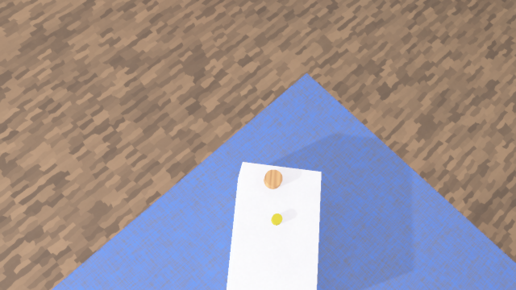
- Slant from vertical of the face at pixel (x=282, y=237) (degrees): 90
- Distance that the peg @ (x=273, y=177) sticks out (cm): 1
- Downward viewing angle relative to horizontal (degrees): 65
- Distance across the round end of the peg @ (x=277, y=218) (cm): 1
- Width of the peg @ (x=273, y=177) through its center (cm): 2
